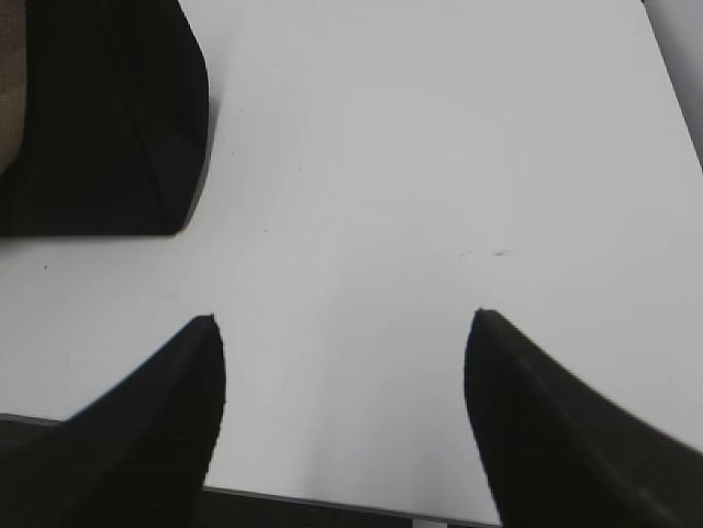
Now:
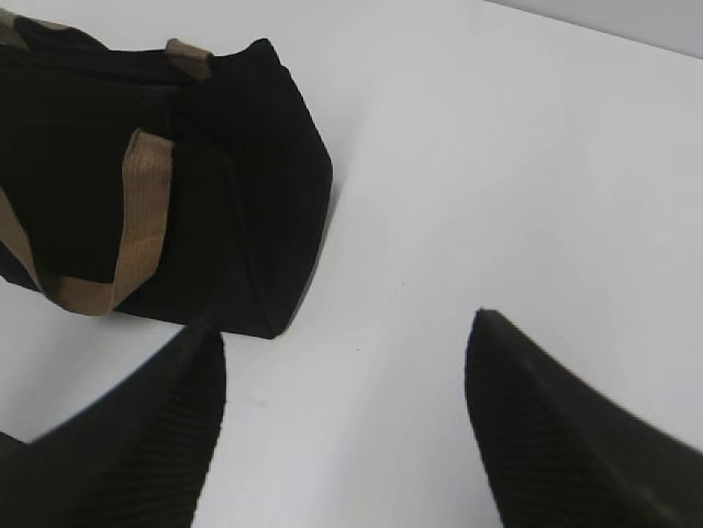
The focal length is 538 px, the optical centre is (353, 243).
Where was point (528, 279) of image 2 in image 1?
[419, 145]
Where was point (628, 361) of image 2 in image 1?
[524, 192]
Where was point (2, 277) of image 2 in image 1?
out of view
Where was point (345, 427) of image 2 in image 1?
[268, 300]
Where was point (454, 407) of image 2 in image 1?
[375, 260]
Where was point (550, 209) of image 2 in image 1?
[425, 89]
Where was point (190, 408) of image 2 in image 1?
on the gripper
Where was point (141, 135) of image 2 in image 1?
out of view
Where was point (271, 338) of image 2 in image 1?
[171, 234]
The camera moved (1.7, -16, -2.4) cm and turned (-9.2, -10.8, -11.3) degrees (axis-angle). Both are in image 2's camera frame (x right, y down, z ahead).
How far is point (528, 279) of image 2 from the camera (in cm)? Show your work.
Same point in image 1: (419, 145)
Lens distortion: small
Corrected for the turn = (419, 145) rotated by (9.2, 10.8, 11.3) degrees = (559, 73)
Parallax in y = 73 - 279 = -206 px
Pixels from centre = 73 - 243 = -170 px
Depth = (focal length * move down - pixels from centre * move ahead) / parallax = (538 * (-16) - (-170) * (-2.4)) / (-206) = (-8608 - 408) / (-206) = -9016 / (-206) = 43.8 cm
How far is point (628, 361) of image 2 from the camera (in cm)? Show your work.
Same point in image 1: (524, 192)
Lens distortion: small
Corrected for the turn = (524, 192) rotated by (9.2, 10.8, 11.3) degrees = (667, 144)
Parallax in y = 144 - 361 = -217 px
Pixels from centre = 144 - 243 = -99 px
Depth = (focal length * move down - pixels from centre * move ahead) / parallax = (538 * (-16) - (-99) * (-2.4)) / (-217) = (-8608 - 237.6) / (-217) = -8845.6 / (-217) = 40.8 cm
